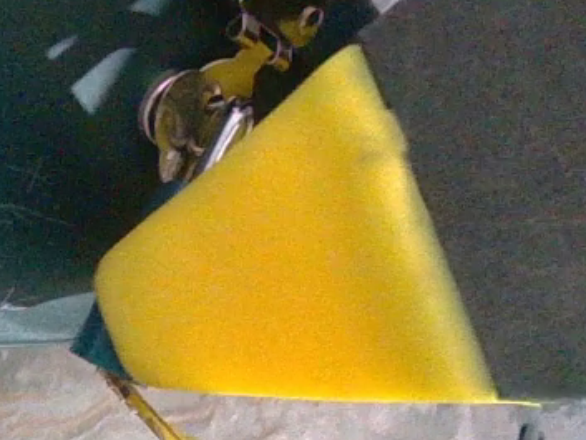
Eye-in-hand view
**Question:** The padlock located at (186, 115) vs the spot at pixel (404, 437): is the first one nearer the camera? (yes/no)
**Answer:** yes

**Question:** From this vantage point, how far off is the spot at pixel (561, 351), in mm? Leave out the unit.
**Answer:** 51

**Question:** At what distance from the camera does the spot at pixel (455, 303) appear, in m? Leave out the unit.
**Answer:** 0.052

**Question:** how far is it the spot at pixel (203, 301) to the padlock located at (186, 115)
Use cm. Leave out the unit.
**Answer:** 3.4

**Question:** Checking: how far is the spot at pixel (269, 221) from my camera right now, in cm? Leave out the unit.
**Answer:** 5.6

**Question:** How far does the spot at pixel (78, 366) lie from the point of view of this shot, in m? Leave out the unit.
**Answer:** 0.210

